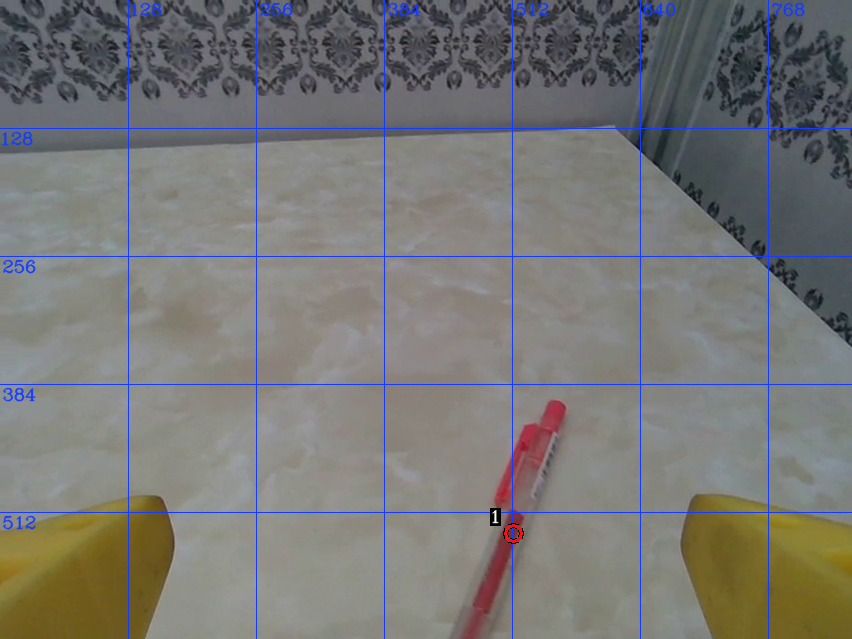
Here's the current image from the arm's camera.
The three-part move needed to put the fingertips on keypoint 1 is 3.0 centimetres right, 7.2 centimetres down and 6.3 centimetres forward.
